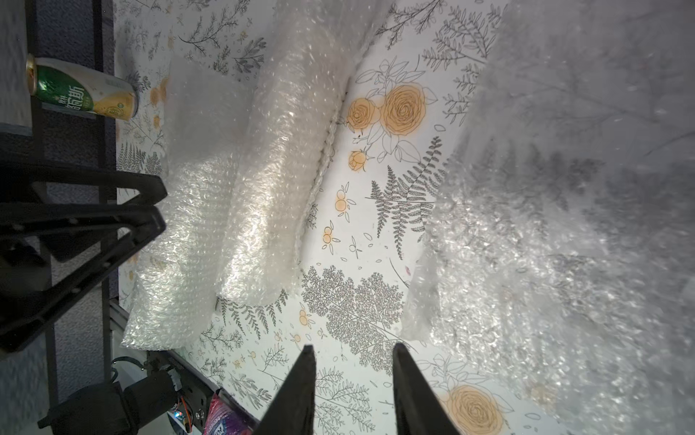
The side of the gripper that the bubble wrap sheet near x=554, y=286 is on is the right.
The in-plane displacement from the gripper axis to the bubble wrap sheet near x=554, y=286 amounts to 0.136 m right and 0.023 m down.
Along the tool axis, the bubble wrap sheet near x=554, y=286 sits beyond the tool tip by 0.067 m.
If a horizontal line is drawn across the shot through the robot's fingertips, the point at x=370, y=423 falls below it.
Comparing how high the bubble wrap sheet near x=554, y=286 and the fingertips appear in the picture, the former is higher.
